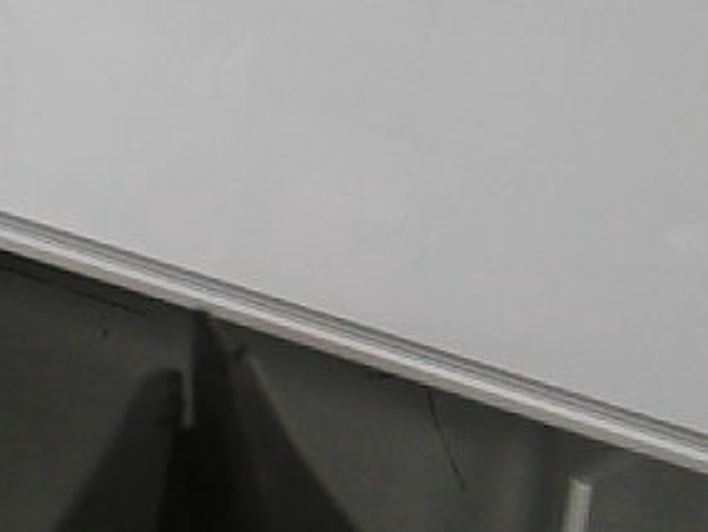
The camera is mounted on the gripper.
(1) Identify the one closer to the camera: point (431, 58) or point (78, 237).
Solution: point (431, 58)
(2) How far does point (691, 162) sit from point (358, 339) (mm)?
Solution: 142
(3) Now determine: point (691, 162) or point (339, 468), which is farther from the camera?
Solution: point (339, 468)
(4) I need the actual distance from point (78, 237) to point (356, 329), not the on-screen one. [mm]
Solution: 116
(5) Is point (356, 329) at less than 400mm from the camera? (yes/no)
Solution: No
